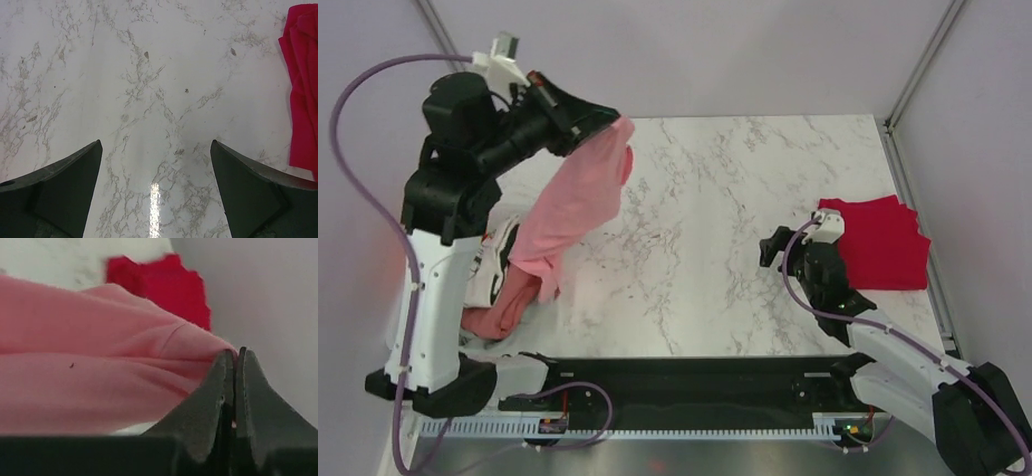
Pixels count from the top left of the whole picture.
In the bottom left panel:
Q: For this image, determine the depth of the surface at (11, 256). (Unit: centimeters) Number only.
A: 67
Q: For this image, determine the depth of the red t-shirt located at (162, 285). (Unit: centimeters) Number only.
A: 82
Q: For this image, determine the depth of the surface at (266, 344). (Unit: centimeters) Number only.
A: 93
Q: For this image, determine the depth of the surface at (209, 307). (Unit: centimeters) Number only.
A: 100
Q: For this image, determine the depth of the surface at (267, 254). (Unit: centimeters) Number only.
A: 88
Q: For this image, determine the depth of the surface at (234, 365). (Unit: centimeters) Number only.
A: 12
